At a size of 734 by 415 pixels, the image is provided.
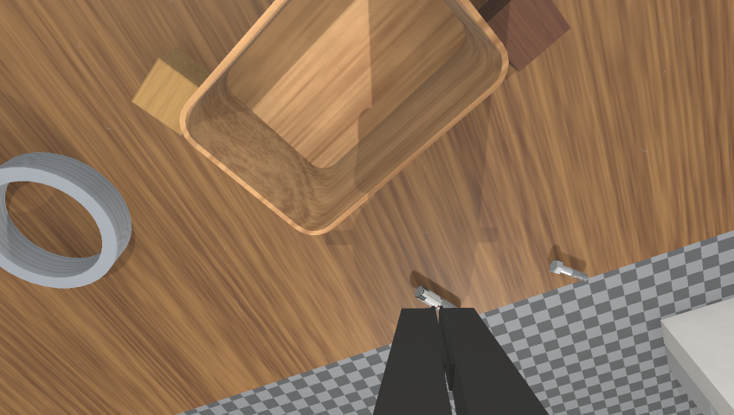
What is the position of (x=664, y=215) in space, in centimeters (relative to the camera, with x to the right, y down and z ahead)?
(21.9, 0.6, 34.3)

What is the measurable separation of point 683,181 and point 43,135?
1.431ft

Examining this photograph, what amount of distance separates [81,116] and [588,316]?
1664mm

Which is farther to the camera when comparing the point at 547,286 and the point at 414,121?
the point at 547,286

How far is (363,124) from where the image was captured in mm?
301

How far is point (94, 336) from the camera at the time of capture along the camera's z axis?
15.32 inches

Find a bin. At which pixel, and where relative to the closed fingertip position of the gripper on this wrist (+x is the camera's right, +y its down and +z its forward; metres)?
[340,98], offset (-0.031, -0.091, 0.195)

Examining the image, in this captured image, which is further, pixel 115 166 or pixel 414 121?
pixel 115 166

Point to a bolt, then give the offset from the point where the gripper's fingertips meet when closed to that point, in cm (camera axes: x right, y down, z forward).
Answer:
(567, 271), offset (13.9, 2.6, 26.0)

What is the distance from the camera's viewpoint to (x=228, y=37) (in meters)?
0.28

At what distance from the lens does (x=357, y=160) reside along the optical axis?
0.28 meters

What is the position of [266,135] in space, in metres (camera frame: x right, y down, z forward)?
(-0.062, -0.045, 0.287)

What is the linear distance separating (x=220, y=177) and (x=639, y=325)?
1.73m

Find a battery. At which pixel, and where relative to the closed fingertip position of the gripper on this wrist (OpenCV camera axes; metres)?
[432,298], offset (0.037, 0.048, 0.267)

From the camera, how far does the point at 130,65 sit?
283mm

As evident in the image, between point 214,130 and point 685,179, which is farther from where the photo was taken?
point 685,179

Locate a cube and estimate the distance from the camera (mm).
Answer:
(524, 27), 245 mm

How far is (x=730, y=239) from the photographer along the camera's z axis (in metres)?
1.46

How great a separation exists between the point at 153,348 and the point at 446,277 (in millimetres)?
255

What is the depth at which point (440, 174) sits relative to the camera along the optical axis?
32.3cm

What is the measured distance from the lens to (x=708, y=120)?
30.8 centimetres
